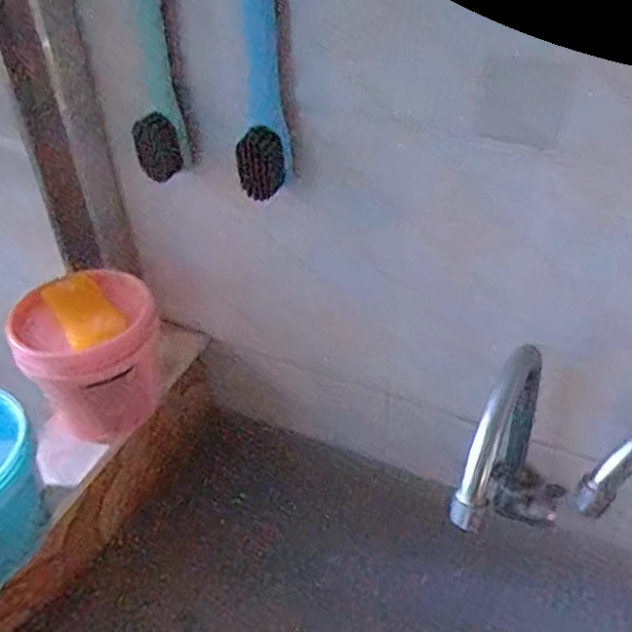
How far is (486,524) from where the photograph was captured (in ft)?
2.032

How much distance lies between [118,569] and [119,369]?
197 mm

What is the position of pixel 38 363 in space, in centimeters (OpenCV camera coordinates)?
(-23.8, 4.0, 55.7)

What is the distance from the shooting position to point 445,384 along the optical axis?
628mm

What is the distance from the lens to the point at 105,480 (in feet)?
2.154

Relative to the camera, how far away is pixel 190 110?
55.2 cm

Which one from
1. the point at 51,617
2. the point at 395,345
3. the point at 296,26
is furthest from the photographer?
the point at 395,345

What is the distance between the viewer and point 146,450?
2.251 feet

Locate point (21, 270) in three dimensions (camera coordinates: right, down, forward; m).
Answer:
(-0.539, -0.084, 1.184)

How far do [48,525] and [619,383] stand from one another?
498mm

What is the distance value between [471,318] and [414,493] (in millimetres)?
188

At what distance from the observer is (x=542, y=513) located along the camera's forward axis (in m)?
0.617

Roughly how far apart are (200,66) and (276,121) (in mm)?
80

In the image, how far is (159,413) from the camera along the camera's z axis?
2.261ft

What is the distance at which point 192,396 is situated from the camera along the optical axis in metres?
0.702

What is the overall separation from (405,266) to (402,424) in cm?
16.9

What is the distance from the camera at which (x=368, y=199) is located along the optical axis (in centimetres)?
56.0

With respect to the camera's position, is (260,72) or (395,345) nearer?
(260,72)

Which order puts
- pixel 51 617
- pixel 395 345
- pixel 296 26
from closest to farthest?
1. pixel 296 26
2. pixel 51 617
3. pixel 395 345

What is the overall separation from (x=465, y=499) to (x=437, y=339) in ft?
0.738

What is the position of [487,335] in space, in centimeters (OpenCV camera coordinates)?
(15.9, 1.8, 59.2)

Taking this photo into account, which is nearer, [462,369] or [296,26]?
[296,26]

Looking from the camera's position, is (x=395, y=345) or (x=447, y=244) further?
(x=395, y=345)
